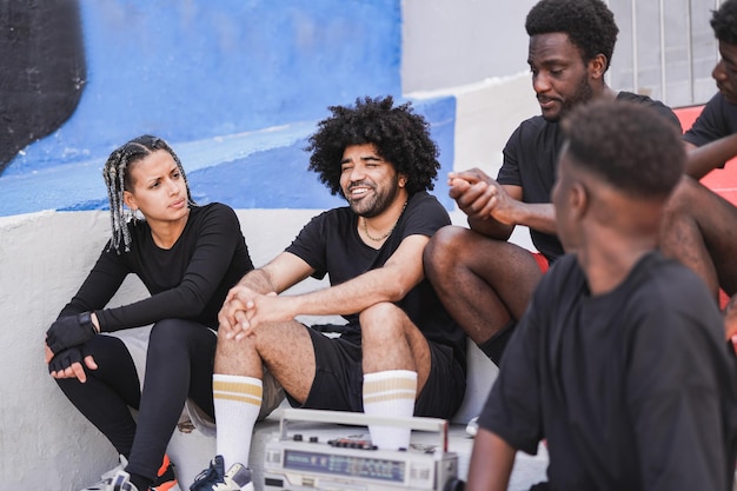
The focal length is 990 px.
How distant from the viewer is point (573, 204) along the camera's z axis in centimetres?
190

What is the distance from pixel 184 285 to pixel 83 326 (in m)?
0.38

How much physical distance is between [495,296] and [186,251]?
1.29m

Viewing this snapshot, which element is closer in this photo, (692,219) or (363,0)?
(692,219)

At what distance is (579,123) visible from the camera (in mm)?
1866

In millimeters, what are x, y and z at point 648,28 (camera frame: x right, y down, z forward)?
(1541, -1194, 5453)

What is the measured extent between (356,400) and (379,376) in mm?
342

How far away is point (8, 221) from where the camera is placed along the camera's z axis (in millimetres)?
3789

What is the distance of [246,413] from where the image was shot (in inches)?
128

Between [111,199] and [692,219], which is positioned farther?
[111,199]

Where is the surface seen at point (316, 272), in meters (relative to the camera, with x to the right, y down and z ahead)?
(-0.20, 0.10, 3.79)

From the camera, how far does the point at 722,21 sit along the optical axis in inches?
114

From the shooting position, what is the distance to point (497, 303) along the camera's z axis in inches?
126

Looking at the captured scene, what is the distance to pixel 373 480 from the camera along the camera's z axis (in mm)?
2424

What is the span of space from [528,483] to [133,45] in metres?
3.48

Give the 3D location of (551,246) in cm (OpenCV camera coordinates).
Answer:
(63, 0, 340)

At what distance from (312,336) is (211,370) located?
0.42m

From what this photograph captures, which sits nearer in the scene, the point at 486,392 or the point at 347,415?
the point at 347,415

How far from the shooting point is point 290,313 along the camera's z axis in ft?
10.2

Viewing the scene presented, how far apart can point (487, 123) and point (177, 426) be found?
9.20ft

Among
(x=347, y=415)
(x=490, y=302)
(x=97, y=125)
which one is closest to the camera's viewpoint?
(x=347, y=415)

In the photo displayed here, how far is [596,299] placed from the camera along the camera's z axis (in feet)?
6.35

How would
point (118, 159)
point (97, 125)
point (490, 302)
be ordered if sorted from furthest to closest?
point (97, 125)
point (118, 159)
point (490, 302)
